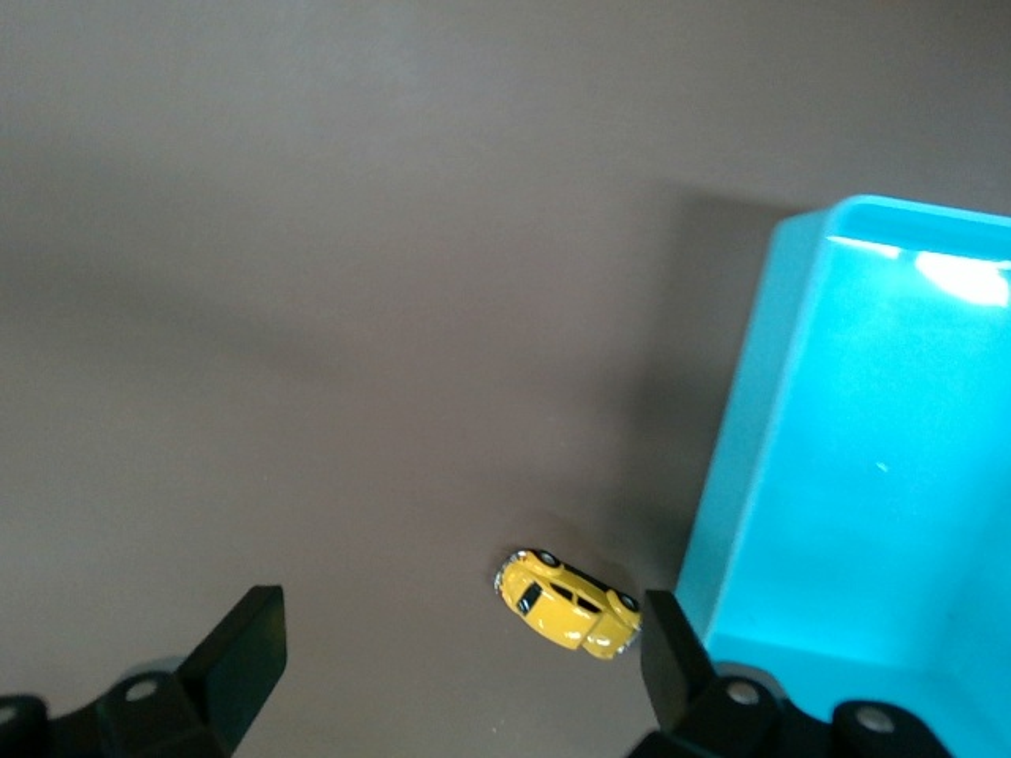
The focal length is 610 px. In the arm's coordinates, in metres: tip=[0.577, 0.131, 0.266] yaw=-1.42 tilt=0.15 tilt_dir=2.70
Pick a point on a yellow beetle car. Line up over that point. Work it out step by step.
Yellow beetle car: at (563, 604)
Going straight down, the gripper lands at: (520, 378)
Error right in the picture ≈ 0.030 m
Error up in the picture ≈ -0.155 m
Picture right, in the arm's axes = (cos(yaw), sin(yaw)) = (cos(-1.42), sin(-1.42)) = (0.150, -0.989)
Picture up, in the arm's axes = (-sin(yaw), cos(yaw)) = (0.989, 0.150)
Move = error right × picture right + error up × picture up = 0.030 × (0.150, -0.989) + (-0.155) × (0.989, 0.150) = (-0.149, -0.053) m
Goal = tip + move = (0.577, 0.131) + (-0.149, -0.053) = (0.428, 0.078) m
Distance to move = √((-0.149)² + (-0.053)²) = 0.158 m
Lined up before the move (within 0.02 m)? 0.158 ≥ 0.02, so no
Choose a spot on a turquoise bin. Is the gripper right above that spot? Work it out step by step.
Turquoise bin: at (847, 567)
Going straight down, the gripper lands at: (520, 378)
Error right in the picture ≈ 0.234 m
Error up in the picture ≈ -0.139 m
Picture right, in the arm's axes = (cos(yaw), sin(yaw)) = (cos(-1.42), sin(-1.42)) = (0.150, -0.989)
Picture up, in the arm's axes = (-sin(yaw), cos(yaw)) = (0.989, 0.150)
Move = error right × picture right + error up × picture up = 0.234 × (0.150, -0.989) + (-0.139) × (0.989, 0.150) = (-0.102, -0.252) m
Goal = tip + move = (0.577, 0.131) + (-0.102, -0.252) = (0.475, -0.121) m
Distance to move = √((-0.102)² + (-0.252)²) = 0.272 m
Lined up (within 0.02 m)? 0.272 ≥ 0.02, so no
